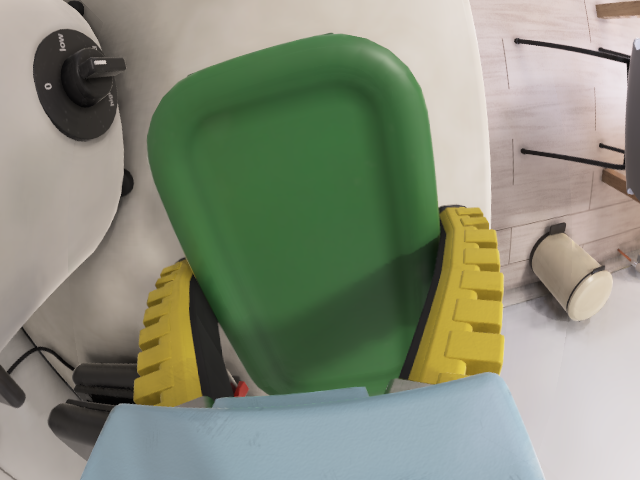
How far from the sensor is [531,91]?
94.0 cm

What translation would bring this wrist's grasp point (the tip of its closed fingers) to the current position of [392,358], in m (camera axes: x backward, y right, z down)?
(-0.007, 0.036, 0.050)

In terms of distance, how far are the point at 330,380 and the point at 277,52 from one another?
0.149 m

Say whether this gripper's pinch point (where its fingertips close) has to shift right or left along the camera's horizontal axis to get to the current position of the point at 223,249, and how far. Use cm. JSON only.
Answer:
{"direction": "left", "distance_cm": 3.7}

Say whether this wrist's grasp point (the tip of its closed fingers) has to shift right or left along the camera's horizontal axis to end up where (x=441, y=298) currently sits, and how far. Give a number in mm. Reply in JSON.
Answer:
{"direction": "right", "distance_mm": 32}

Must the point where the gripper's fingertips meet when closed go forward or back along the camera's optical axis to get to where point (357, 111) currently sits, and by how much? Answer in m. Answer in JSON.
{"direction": "back", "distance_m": 0.045}

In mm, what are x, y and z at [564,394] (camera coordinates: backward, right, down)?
(-825, 879, 556)

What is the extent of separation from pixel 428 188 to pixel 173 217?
9.1cm

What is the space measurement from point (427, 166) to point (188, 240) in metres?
0.089

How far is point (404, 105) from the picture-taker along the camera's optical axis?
0.090 m

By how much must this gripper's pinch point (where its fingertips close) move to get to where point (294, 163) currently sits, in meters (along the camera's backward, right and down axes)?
(0.036, -0.008, -0.034)

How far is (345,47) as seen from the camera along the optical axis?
8.2cm

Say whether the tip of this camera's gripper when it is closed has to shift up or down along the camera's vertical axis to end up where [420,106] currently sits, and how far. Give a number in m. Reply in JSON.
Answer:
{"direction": "up", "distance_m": 0.050}

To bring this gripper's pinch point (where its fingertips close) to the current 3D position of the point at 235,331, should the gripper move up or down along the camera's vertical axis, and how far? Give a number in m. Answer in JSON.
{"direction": "down", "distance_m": 0.032}

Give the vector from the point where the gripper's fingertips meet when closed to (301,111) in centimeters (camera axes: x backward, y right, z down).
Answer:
(4.5, -0.5, -4.9)

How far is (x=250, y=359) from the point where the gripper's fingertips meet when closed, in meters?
0.059

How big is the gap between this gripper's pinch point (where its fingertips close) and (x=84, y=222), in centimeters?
14.4

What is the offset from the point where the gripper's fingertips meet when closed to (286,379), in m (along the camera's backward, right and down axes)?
(-0.016, -0.017, 0.065)

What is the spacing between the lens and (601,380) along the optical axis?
792mm

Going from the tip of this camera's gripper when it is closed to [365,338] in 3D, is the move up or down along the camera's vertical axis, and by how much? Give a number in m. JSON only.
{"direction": "down", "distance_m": 0.036}
